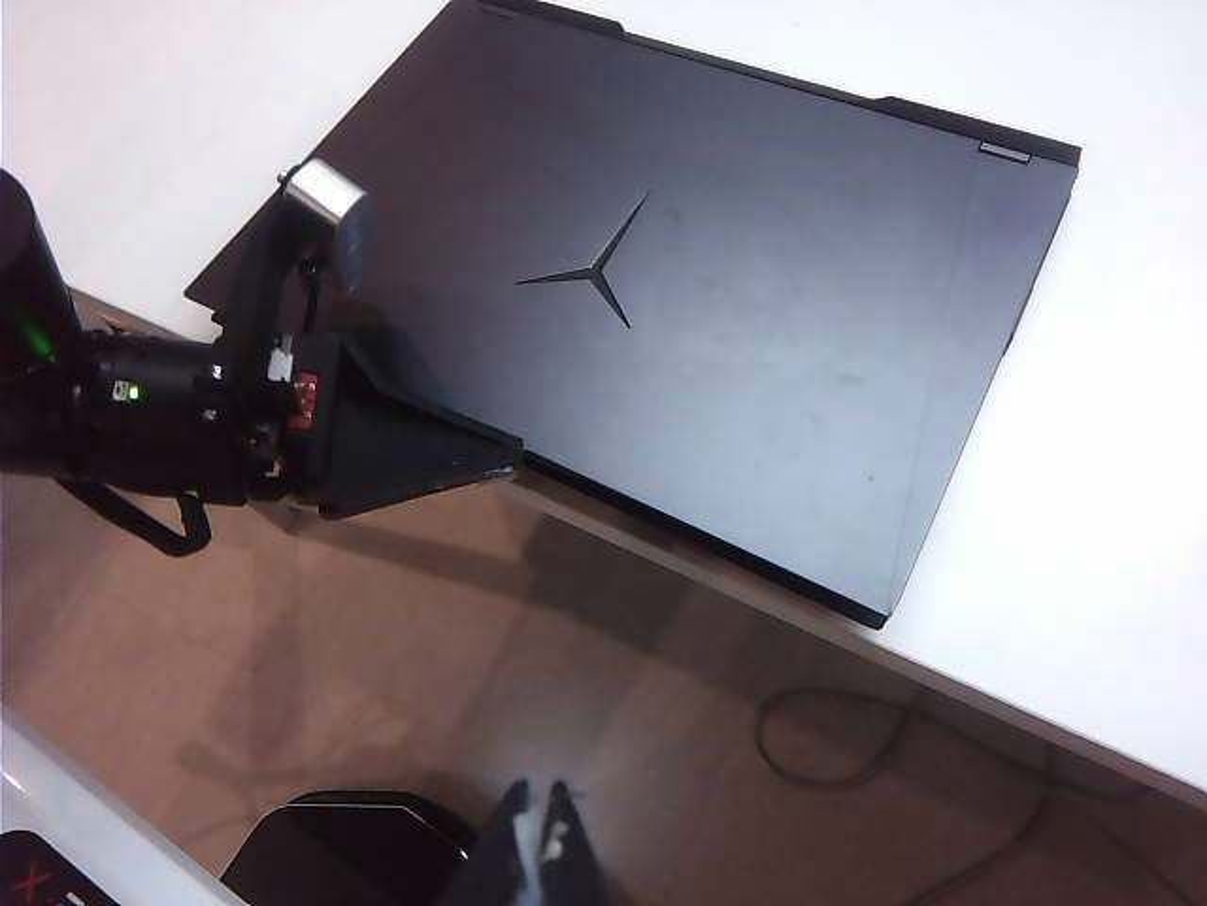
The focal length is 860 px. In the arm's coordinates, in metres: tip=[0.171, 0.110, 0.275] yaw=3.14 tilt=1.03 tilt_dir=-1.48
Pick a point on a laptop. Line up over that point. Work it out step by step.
Laptop: pixel (736, 287)
Going straight down, the gripper lands at: (694, 861)
Offset right in the picture ≈ 0.026 m
Offset up in the picture ≈ 0.244 m
Picture right, in the arm's axes = (cos(yaw), sin(yaw)) = (cos(3.14), sin(3.14)) = (-1.000, 0.002)
Picture up, in the arm's axes = (-sin(yaw), cos(yaw)) = (-0.002, -1.000)
Move = offset right · picture right + offset up · picture up = 0.026 · (-1.000, 0.002) + 0.244 · (-0.002, -1.000) = (-0.026, -0.244) m
New position = tip + move = (0.171, 0.110) + (-0.026, -0.244) = (0.145, -0.134) m
Length of the move = √((-0.026)² + (-0.244)²) = 0.245 m
Lined up before moving (within 0.02 m)? 0.245 ≥ 0.02, so no
